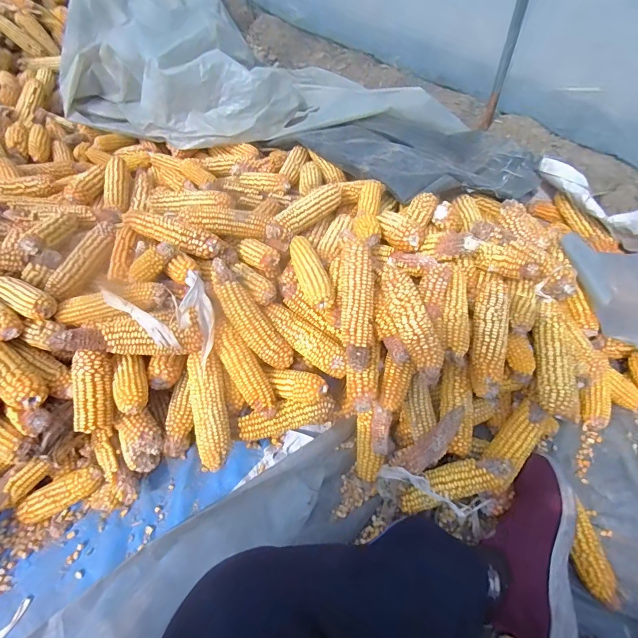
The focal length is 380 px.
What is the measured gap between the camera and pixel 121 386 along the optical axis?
1.704 ft

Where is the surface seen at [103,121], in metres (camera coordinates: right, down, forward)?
(-0.631, -0.578, 1.098)

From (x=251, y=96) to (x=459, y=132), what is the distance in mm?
548

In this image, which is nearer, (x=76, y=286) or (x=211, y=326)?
(x=211, y=326)

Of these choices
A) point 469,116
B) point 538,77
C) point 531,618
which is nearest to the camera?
point 531,618

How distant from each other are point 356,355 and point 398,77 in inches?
46.23

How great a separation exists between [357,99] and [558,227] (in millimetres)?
625

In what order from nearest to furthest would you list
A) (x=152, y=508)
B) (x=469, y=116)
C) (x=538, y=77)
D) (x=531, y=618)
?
(x=531, y=618) → (x=152, y=508) → (x=469, y=116) → (x=538, y=77)

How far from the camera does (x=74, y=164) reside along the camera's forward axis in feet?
3.191

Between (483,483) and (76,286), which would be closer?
(483,483)

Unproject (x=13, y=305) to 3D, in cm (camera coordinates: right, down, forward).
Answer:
(-45.4, -1.9, 55.7)

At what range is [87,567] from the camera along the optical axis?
1.805 feet

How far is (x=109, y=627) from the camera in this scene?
1.670 ft

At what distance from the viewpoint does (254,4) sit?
146.2 centimetres

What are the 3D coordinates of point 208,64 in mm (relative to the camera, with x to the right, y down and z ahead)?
(-268, -618, 911)

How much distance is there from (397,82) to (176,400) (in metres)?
1.245

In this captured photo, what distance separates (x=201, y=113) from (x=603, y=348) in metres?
1.068

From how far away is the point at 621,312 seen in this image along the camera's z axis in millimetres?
703

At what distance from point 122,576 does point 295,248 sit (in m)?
0.550

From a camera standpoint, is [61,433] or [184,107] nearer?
[61,433]

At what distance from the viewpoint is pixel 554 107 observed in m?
1.192

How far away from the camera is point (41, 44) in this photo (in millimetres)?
1272

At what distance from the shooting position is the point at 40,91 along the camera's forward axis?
1.122 m
